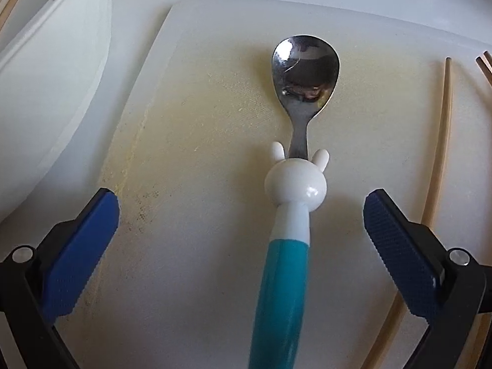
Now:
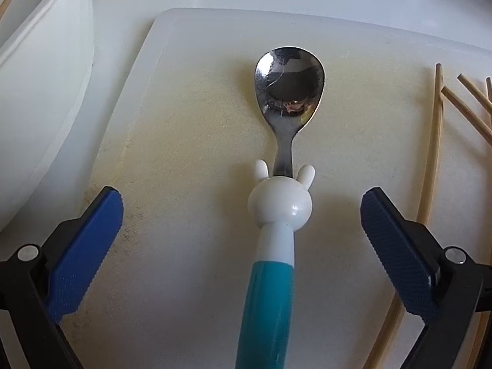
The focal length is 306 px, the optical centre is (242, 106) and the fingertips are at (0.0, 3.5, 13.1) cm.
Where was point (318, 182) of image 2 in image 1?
[332, 166]
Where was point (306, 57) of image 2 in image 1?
[322, 46]
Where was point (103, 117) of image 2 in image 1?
[119, 100]
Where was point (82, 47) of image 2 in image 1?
[100, 30]
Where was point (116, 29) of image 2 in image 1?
[132, 15]
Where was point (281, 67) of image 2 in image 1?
[299, 54]
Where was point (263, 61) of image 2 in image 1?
[281, 48]
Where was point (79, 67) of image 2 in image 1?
[97, 51]
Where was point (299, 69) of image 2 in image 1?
[315, 57]
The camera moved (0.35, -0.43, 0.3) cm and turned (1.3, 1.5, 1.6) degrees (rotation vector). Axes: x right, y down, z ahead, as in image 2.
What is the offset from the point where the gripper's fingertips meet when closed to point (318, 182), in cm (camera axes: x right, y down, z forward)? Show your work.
In image 1: (332, 166)
Lens distortion: small
With the camera's turn undone = (332, 166) rotated by (-1.3, -1.5, -1.6) degrees = (325, 170)
Disparity in y = 170 - 182 = -12 px
Pixels from centre = 170 - 106 = 64 px
Depth = (focal length × move down - pixels from centre × move ahead) / disparity = (306 × (-0.43) - 64 × 0.3) / (-12) = (-131.58 - 19.2) / (-12) = -150.78 / (-12) = 12.6 cm
Right of the camera ≈ 3.3 cm
Down from the camera ≈ 3.3 cm
From the fingertips = (right, down, depth) - fingertips = (3.3, 3.3, 12.6) - (0.0, 3.5, 13.1) = (3.3, -0.2, -0.5) cm
Between the fingers? maybe
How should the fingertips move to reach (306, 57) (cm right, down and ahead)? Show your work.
In image 1: (322, 46)
Lens distortion: small
With the camera's turn undone = (322, 46) rotated by (-1.3, -1.5, -1.6) degrees = (312, 51)
Disparity in x = 312 - 306 = 6 px, too small to triangulate
Depth by eye ≈ 15.0 cm
Right of the camera = (x - centre x) × depth / focal length = (306 - 242) × 15.0 / 306 = 3.1 cm
Down from the camera = (y - centre y) × depth / focal length = (57 - 106) × 15.0 / 306 = -2.4 cm
From the fingertips = (right, down, depth) - fingertips = (3.1, -2.4, 15.0) - (0.0, 3.5, 13.1) = (3.1, -5.9, 1.9) cm
Between the fingers? no
